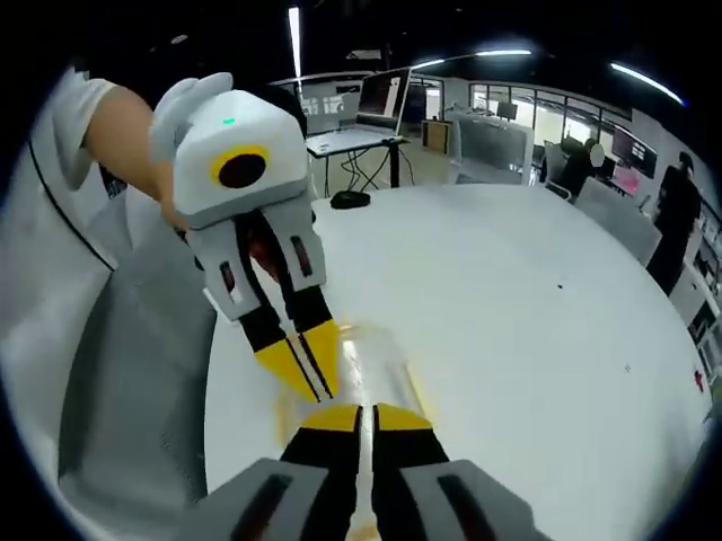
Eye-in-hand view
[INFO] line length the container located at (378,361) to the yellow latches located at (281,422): 13.2 centimetres.
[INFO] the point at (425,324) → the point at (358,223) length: 29.3 centimetres.
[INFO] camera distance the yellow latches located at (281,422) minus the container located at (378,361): -5.3 centimetres.
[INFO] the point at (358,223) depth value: 50.8 centimetres.
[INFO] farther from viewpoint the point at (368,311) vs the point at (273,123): The point at (368,311).
